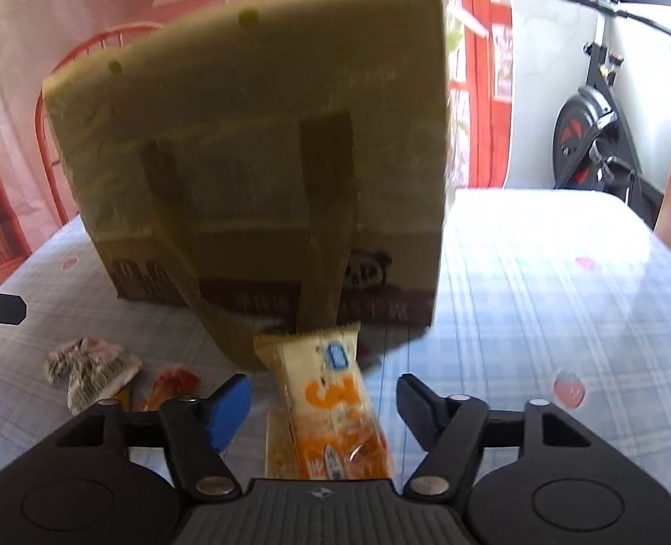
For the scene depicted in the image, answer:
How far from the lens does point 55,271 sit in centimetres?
39.3

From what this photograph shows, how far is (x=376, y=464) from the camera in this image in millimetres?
134

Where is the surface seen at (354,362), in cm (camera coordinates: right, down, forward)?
(1.0, 4.5, 18.2)

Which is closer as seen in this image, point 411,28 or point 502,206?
point 411,28

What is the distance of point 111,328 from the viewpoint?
0.947 ft

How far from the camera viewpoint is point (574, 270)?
0.286 metres

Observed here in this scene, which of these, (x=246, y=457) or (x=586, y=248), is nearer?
(x=246, y=457)

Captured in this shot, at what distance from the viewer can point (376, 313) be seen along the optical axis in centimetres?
25.0

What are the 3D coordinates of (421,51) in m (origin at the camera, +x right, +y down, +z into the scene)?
(0.041, -0.105, 0.147)

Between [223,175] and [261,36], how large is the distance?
0.086 meters

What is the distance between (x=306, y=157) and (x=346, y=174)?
0.023 metres

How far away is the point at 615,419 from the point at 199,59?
319mm

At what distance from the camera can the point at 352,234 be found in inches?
8.33

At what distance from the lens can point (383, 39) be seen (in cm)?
14.6

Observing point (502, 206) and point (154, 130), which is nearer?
point (154, 130)

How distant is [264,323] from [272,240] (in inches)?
3.03

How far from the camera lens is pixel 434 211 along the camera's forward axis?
19.6 cm
